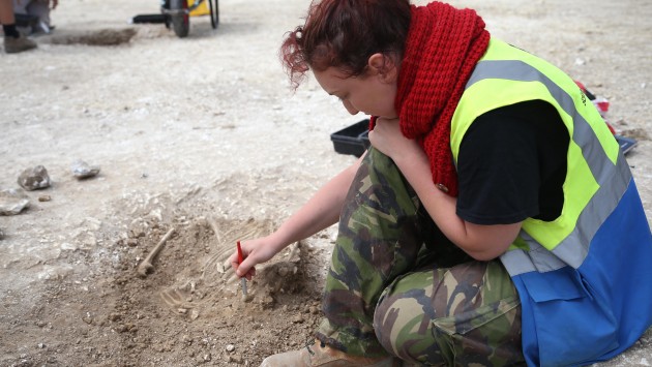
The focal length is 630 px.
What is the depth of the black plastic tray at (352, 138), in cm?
320.1
